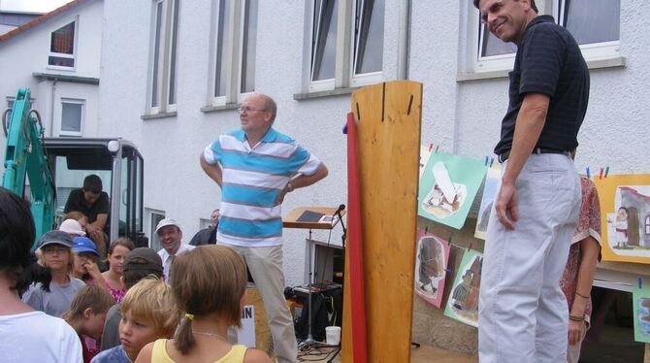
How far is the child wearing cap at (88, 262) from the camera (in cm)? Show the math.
Endpoints: (86, 237), (102, 288)
True size ≈ 37.6 cm
Size in pixels = √((102 − 86)² + (288 − 237)²) = 53 px
Focal length ≈ 730 px
Distance from the camera = focal length × true size / size in pixels = 730 × 37.6 / 53 = 517.9 cm
